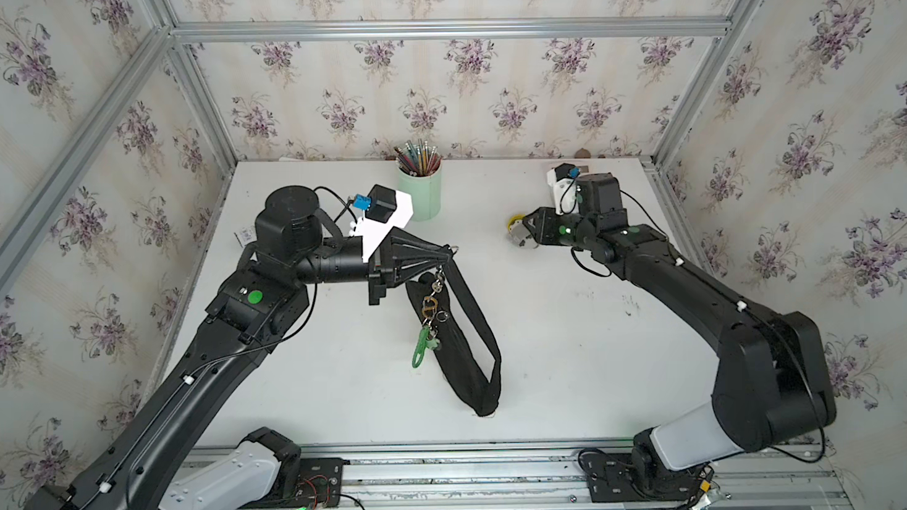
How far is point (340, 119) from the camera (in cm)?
118.1
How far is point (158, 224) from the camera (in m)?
0.961
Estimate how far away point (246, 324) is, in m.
0.461
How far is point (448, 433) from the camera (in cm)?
83.5
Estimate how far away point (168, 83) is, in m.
0.999
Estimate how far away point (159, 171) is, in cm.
96.5
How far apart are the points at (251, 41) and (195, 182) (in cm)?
37.4
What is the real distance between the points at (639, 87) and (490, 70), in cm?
37.6
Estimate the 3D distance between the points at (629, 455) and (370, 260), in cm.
59.9
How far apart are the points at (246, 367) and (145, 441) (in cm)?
10.0
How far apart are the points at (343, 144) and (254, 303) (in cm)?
80.7
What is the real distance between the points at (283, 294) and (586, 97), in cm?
92.8
